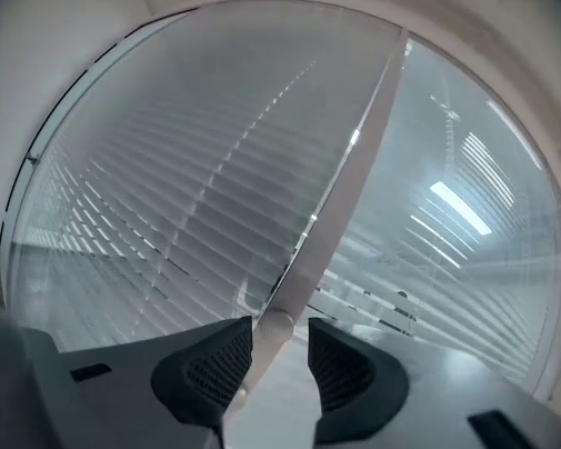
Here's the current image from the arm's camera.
Where along the depth axis is the rounded pale knob at [276, 331], counting from the camera? Roughly is fine. Say it as you would aloud. Fifteen centimetres
What's the distance to the surface at [253, 146] from the camera position? Roughly is fine. Say it as you would aloud. Twenty-three centimetres
Estimate depth: the surface at [373, 106]. Roughly is fine. Say it as you would aloud. Twenty-four centimetres
From where this photo was taken, how far away is the surface at [168, 322]? Roughly is fine. Say it as you would aloud. Seventeen centimetres
